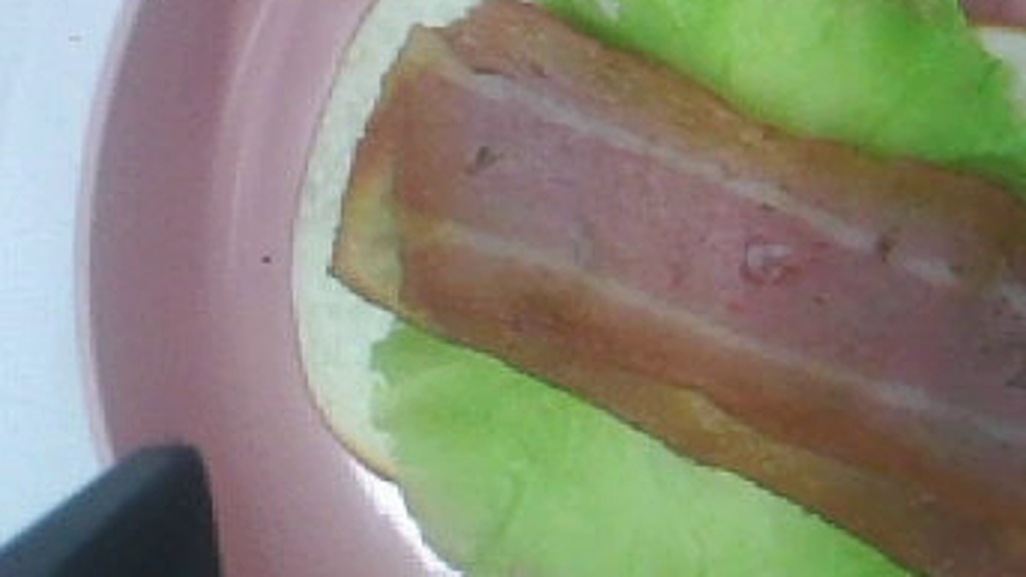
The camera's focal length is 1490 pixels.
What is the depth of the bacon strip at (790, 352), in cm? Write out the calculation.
True size ≈ 5.1 cm
Edges: (733, 468), (885, 160)
Size in the image = √((885 - 733)² + (468 - 160)²) = 343 px
Distance from the camera = focal length × true size / size in the image = 1490 × 5.1 / 343 = 22.2 cm
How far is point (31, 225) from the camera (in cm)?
28.3
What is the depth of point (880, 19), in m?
0.218
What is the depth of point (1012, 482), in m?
0.209
